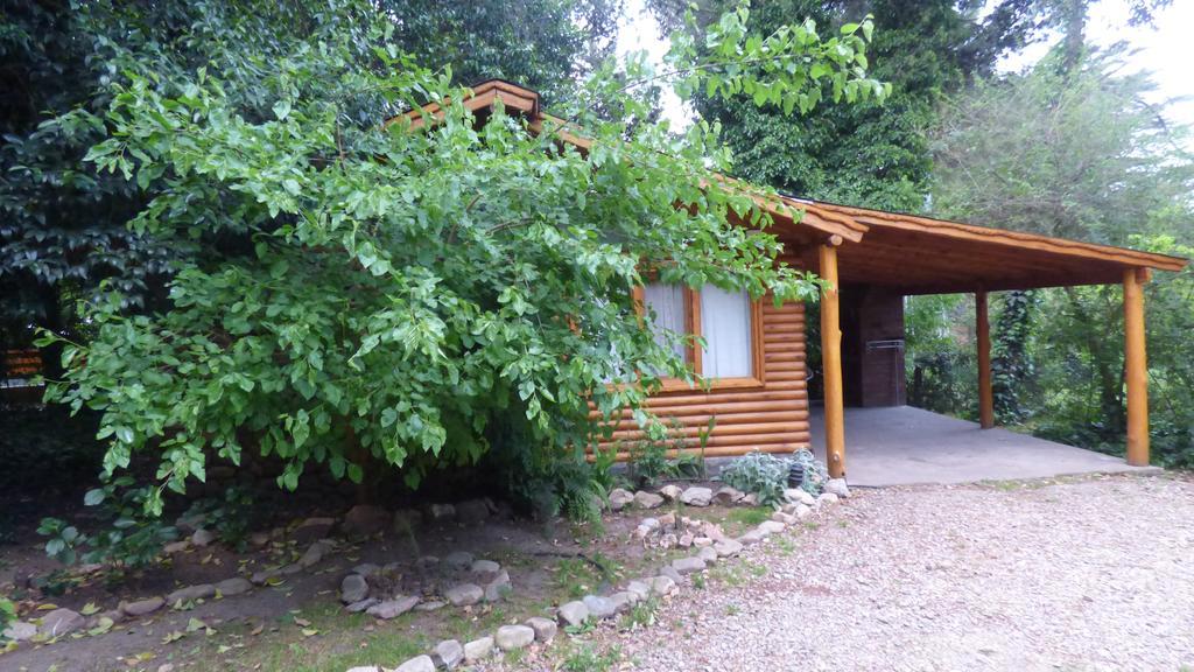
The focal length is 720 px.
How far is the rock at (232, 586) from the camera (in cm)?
473.8
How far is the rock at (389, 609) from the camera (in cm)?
430.1
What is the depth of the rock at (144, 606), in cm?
439.1
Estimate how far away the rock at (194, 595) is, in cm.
459.8
